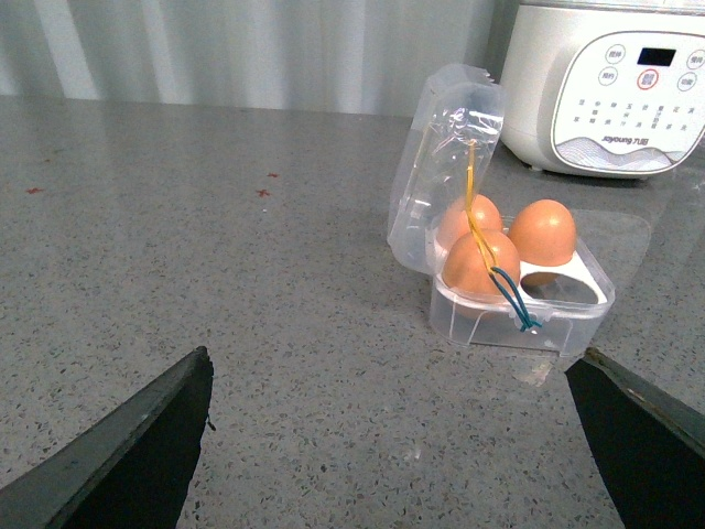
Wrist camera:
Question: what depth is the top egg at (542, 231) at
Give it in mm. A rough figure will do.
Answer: Along the camera's viewing axis, the top egg at (542, 231) is 267mm out.

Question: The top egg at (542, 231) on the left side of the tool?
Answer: no

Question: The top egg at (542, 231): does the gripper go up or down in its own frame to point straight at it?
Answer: In the gripper's frame, the vertical direction toward the top egg at (542, 231) is down.

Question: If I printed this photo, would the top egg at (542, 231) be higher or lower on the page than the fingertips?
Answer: The top egg at (542, 231) is higher in the photo.

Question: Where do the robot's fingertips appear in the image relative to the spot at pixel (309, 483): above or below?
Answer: In the image, the robot's fingertips are above the spot at pixel (309, 483).

